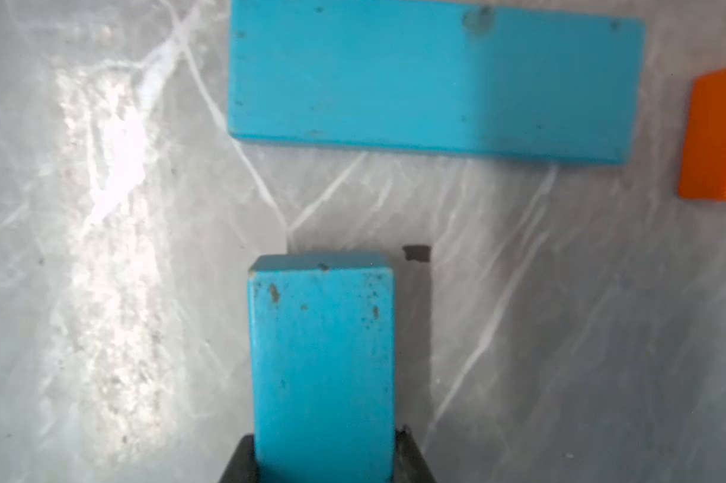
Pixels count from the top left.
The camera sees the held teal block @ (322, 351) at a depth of 8 cm.
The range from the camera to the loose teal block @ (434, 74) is 9 cm.
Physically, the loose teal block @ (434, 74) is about 9 cm in length.
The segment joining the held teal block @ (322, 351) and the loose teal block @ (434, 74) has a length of 6 cm.
